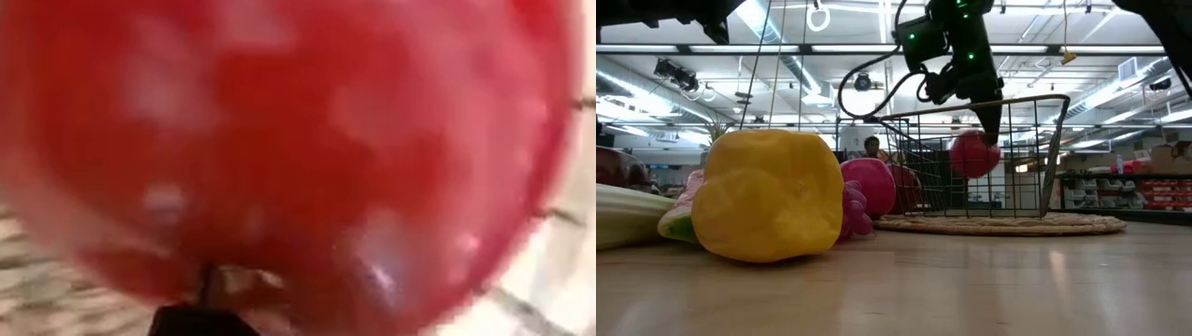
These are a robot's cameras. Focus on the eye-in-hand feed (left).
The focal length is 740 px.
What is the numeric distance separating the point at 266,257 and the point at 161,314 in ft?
0.06

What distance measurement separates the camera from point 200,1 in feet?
0.29

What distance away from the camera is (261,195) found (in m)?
0.10

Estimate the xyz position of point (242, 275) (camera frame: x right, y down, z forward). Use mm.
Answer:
(-8, 15, 104)

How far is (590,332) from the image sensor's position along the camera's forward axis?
1.306ft

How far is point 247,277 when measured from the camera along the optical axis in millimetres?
104

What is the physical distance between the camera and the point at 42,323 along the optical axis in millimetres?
236

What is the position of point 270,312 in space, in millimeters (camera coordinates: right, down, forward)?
(-4, 21, 109)

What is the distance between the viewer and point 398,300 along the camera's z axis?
0.354ft

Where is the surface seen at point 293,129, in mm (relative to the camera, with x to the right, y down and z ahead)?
(-1, -5, 93)

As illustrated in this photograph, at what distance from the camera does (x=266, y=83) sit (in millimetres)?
91

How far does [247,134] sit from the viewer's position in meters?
0.09

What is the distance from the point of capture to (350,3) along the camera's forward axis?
0.09 meters
